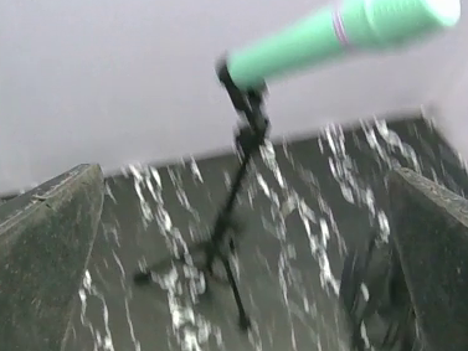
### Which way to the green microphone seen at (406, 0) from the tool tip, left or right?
right

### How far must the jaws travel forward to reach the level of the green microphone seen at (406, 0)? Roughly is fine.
6 inches

